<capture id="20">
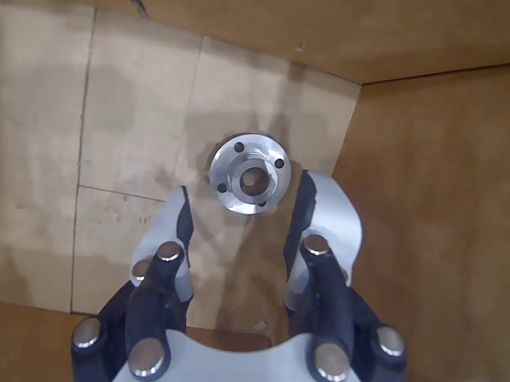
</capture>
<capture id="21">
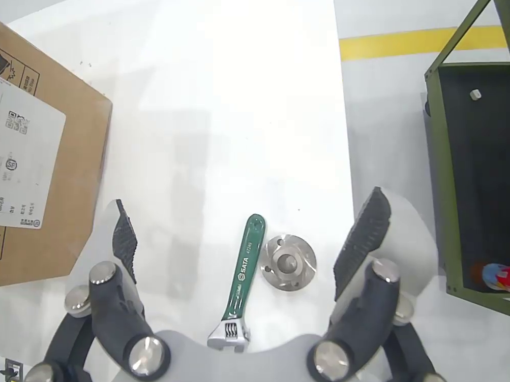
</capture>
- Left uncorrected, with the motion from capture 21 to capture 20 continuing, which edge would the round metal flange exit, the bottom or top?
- Top
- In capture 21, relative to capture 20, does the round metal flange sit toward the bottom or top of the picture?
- Bottom
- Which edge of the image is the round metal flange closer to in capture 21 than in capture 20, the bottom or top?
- Bottom
